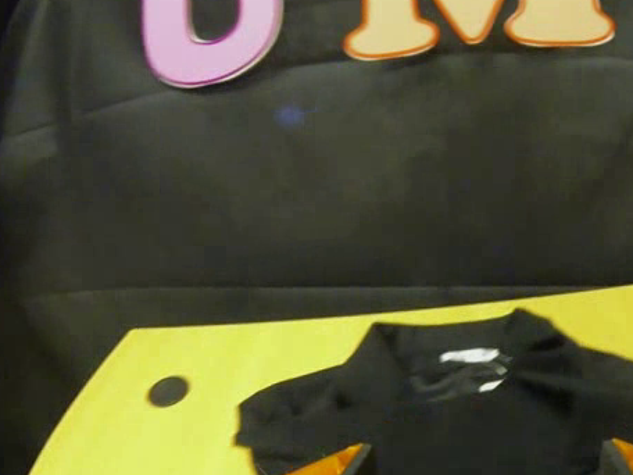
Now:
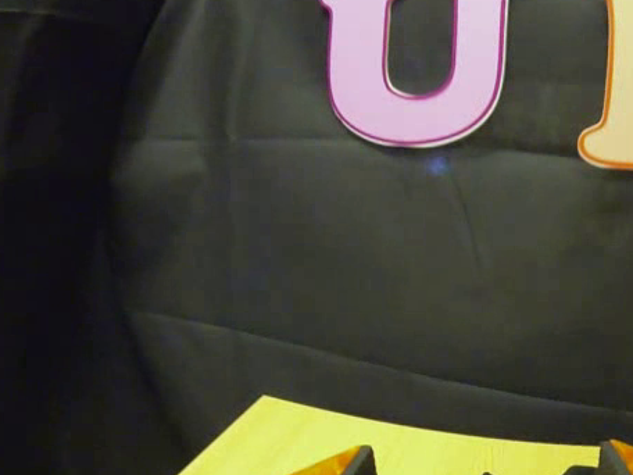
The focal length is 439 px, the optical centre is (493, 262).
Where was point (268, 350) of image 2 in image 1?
[136, 298]
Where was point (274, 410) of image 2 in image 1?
[139, 337]
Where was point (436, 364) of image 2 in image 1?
[273, 273]
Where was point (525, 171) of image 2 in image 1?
[312, 81]
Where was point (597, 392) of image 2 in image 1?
[420, 270]
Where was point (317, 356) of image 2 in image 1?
[177, 293]
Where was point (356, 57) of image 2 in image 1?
[164, 21]
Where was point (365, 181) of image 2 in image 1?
[184, 123]
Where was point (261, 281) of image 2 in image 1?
[118, 235]
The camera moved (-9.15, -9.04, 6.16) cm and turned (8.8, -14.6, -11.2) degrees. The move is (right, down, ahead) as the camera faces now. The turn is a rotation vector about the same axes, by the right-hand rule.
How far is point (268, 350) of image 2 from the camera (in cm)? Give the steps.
Match in image 1: (136, 298)
Lens distortion: too large to triangulate
Depth by eye ~ 60.3 cm
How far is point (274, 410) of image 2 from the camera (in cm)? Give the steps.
Match in image 1: (139, 337)
Lens distortion: too large to triangulate
Depth by eye ~ 42.5 cm
